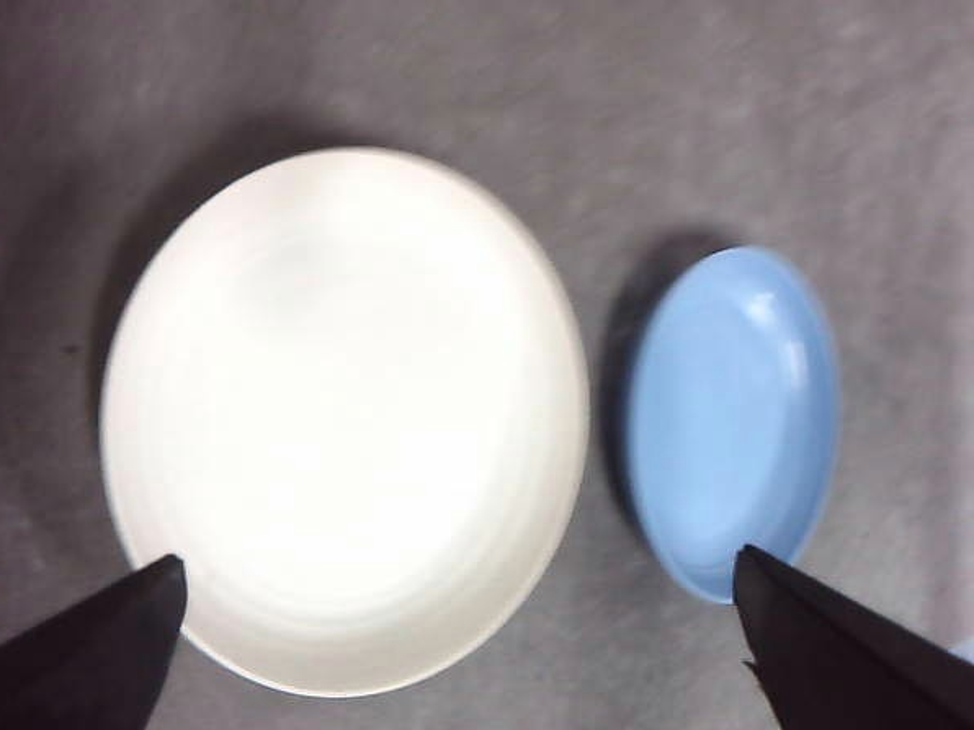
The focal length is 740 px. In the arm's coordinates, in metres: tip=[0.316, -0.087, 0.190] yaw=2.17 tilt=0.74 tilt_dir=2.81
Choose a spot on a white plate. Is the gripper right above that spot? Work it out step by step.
White plate: pixel (345, 417)
Going straight down, the gripper lands at: (181, 502)
Error right in the picture: about 0.062 m
Error up in the picture: about 0.030 m
Picture right, in the arm's axes = (cos(yaw), sin(yaw)) = (cos(2.17), sin(2.17)) = (-0.564, 0.826)
Picture up, in the arm's axes = (-sin(yaw), cos(yaw)) = (-0.826, -0.564)
Move = error right * picture right + error up * picture up = 0.062 * (-0.564, 0.826) + 0.030 * (-0.826, -0.564) = (-0.060, 0.034) m
New position = tip + move = (0.316, -0.087) + (-0.060, 0.034) = (0.256, -0.053) m
Length of the move = sqrt((-0.060)^2 + 0.034^2) = 0.069 m
Lined up (within 0.02 m)? 0.069 >= 0.02, so no
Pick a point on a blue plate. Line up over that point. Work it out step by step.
Blue plate: pixel (732, 417)
Going straight down, the gripper lands at: (181, 502)
Error right in the picture: about 0.316 m
Error up in the picture: about 0.034 m
Picture right, in the arm's axes = (cos(yaw), sin(yaw)) = (cos(2.17), sin(2.17)) = (-0.564, 0.826)
Picture up, in the arm's axes = (-sin(yaw), cos(yaw)) = (-0.826, -0.564)
Move = error right * picture right + error up * picture up = 0.316 * (-0.564, 0.826) + 0.034 * (-0.826, -0.564) = (-0.206, 0.242) m
New position = tip + move = (0.316, -0.087) + (-0.206, 0.242) = (0.110, 0.155) m
Length of the move = sqrt((-0.206)^2 + 0.242^2) = 0.318 m
Lined up before moving (within 0.02 m)? 0.318 >= 0.02, so no
